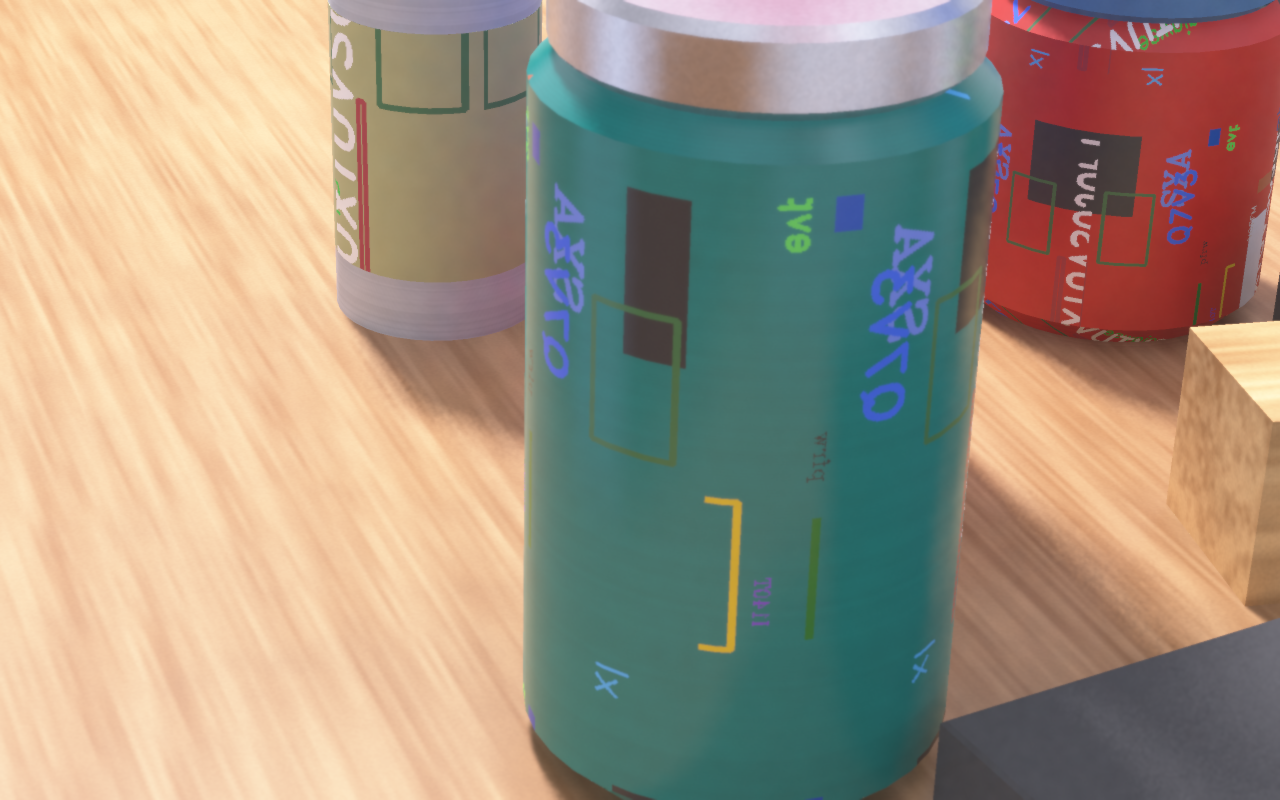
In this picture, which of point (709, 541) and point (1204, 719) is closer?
point (709, 541)

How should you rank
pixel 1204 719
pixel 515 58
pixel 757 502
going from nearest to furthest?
pixel 757 502
pixel 1204 719
pixel 515 58

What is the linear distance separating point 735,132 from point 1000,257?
0.792 feet

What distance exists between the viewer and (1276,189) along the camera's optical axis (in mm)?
716

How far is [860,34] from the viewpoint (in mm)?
393

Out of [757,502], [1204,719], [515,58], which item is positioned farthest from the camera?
[515,58]

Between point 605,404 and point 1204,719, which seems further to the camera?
point 1204,719

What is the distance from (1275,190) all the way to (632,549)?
1.114ft

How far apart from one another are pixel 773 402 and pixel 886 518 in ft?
0.10

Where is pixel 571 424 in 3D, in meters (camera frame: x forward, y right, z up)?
(0.433, -0.011, -0.004)

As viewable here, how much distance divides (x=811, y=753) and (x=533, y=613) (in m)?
0.05

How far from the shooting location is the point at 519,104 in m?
0.61

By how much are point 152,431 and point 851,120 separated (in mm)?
231

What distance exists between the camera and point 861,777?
17.92 inches

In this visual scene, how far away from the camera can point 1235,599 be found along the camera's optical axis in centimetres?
53.0

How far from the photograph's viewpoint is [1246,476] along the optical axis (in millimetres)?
522

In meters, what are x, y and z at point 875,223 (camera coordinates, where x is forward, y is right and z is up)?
(0.405, 0.036, 0.027)

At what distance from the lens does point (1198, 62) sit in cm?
59.3

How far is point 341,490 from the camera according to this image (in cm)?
55.9

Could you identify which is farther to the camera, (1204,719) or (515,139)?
(515,139)

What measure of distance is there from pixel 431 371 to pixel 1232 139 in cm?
19.0

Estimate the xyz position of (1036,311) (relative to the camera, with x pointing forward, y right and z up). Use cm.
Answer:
(62.7, 9.3, 2.1)

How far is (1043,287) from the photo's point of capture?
0.62 m
